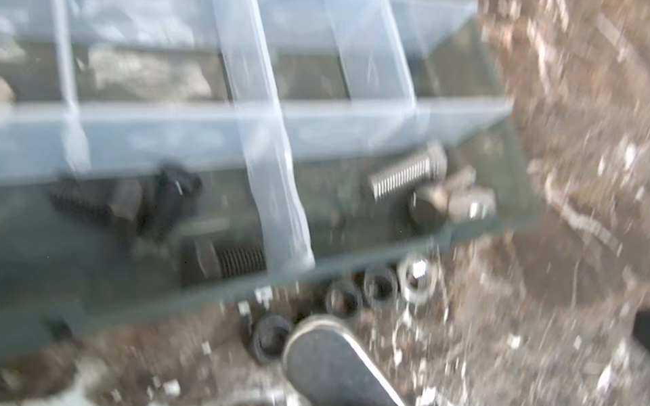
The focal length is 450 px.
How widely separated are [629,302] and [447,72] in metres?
0.215

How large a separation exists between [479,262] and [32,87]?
25.1cm

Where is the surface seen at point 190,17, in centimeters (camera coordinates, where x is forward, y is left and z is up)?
(22.5, 6.3, 8.4)

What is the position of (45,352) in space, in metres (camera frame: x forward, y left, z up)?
(0.189, 0.106, -0.054)

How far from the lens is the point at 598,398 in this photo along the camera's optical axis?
28.9 cm

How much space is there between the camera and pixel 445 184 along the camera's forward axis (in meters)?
0.269

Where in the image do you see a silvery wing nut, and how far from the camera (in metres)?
(336, 366), 0.092 metres

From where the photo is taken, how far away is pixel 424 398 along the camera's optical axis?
24.3 centimetres

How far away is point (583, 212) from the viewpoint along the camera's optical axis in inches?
13.29

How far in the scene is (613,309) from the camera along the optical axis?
319 mm

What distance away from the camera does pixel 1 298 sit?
18.9 cm

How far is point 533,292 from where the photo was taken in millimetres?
293

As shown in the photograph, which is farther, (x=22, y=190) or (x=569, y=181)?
(x=569, y=181)

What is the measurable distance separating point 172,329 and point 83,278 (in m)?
0.041

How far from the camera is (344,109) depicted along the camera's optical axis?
0.676ft

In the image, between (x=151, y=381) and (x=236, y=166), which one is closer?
(x=151, y=381)

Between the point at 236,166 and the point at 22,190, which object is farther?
the point at 236,166

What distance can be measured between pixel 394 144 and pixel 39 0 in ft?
0.590
